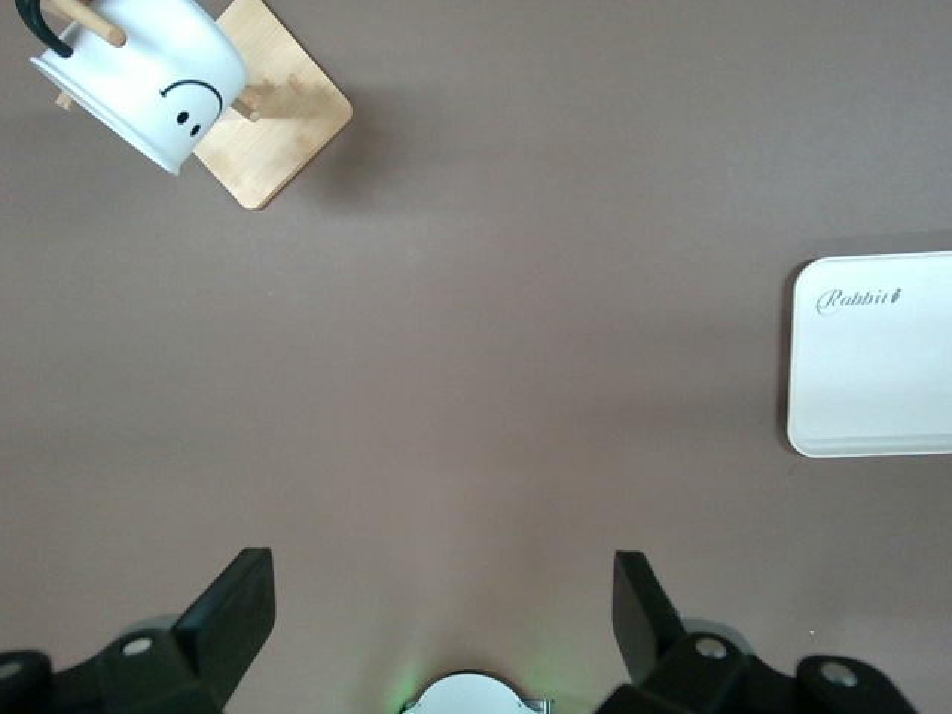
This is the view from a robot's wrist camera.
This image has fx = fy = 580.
do i go right to grab the cup? Return a boolean. Answer: False
Is the cup still farther away than 30 centimeters along the line the tool tip is pointing? Return a boolean. Answer: False
